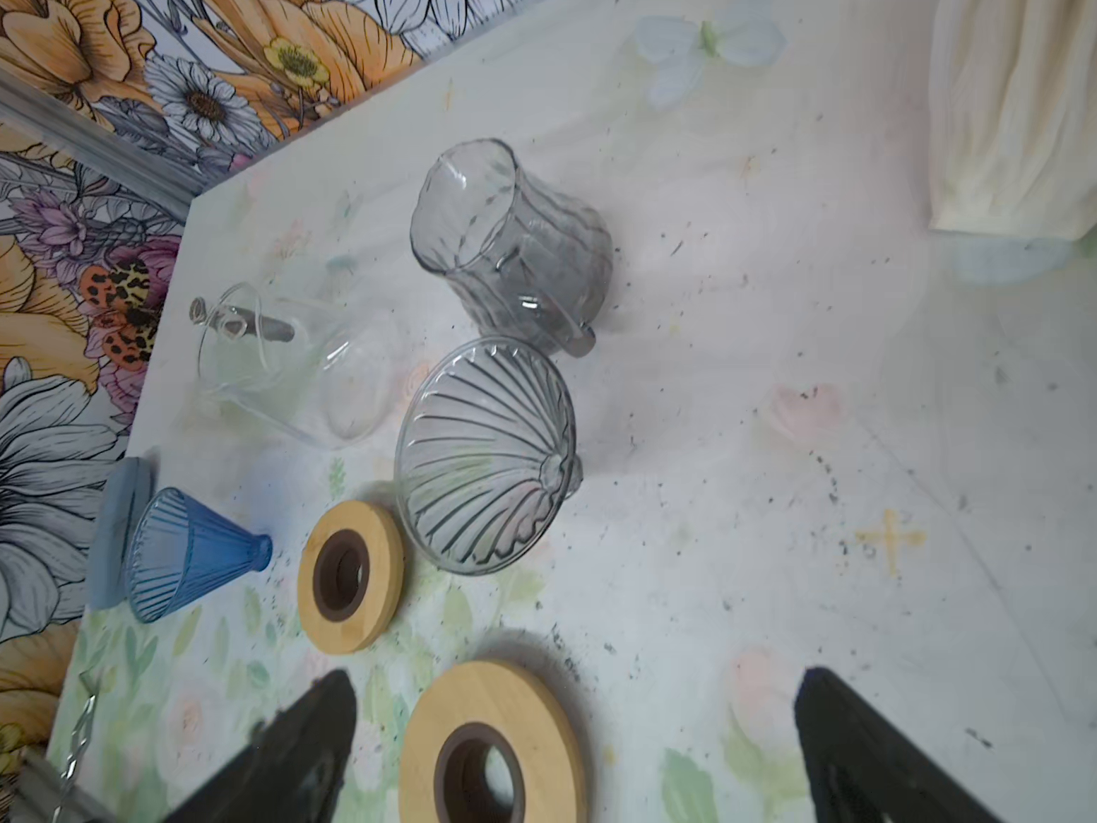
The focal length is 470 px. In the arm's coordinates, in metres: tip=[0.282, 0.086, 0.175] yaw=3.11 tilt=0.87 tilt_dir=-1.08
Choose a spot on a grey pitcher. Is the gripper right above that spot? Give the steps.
Grey pitcher: pixel (517, 244)
Spot straight below the gripper: (744, 611)
Gap right in the picture ≈ -0.084 m
Gap up in the picture ≈ 0.174 m
Picture right, in the arm's axes = (cos(yaw), sin(yaw)) = (cos(3.11), sin(3.11)) = (-1.000, 0.032)
Picture up, in the arm's axes = (-sin(yaw), cos(yaw)) = (-0.032, -1.000)
Move = gap right × picture right + gap up × picture up = -0.084 × (-1.000, 0.032) + 0.174 × (-0.032, -1.000) = (0.078, -0.177) m
Target = tip + move = (0.282, 0.086) + (0.078, -0.177) = (0.360, -0.091) m
Distance to move = √(0.078² + (-0.177)²) = 0.193 m
Lined up (within 0.02 m)? 0.193 ≥ 0.02, so no
